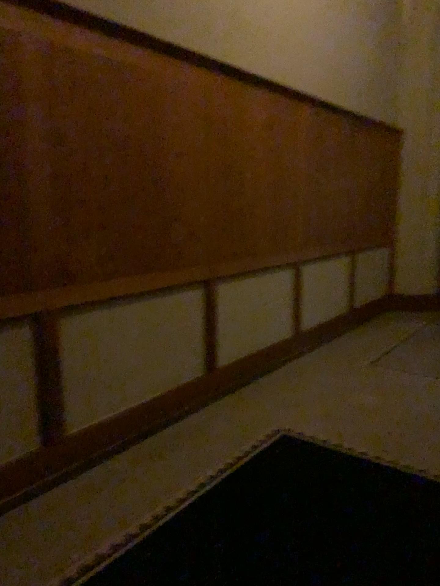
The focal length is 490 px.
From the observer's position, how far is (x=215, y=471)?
8.11 feet

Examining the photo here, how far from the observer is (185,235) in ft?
9.77

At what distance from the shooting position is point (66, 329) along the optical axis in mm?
2385

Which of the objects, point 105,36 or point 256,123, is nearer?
point 105,36

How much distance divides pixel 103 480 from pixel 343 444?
51.8 inches

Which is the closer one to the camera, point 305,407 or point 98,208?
point 98,208

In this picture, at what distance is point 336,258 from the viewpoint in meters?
4.71

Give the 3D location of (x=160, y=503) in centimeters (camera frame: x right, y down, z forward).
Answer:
(-27, 99, 223)

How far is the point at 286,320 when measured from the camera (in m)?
4.10

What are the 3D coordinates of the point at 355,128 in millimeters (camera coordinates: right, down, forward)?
(1314, -1530, 4746)

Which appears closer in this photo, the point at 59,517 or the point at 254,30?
the point at 59,517

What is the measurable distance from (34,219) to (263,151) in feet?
6.22

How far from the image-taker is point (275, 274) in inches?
152

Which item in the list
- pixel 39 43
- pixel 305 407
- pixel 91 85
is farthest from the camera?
pixel 305 407

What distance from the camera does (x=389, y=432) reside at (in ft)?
9.51

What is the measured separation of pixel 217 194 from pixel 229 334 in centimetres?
99

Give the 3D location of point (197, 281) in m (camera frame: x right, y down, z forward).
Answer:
(-0.14, -0.03, 3.13)

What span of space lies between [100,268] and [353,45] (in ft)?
11.5

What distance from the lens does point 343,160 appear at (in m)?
4.60

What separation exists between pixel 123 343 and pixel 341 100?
3.10 metres

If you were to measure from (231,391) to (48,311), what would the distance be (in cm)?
164

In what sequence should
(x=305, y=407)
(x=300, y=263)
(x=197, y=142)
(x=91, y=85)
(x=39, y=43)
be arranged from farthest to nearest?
(x=300, y=263) > (x=305, y=407) > (x=197, y=142) > (x=91, y=85) > (x=39, y=43)

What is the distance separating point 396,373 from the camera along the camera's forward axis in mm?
3863
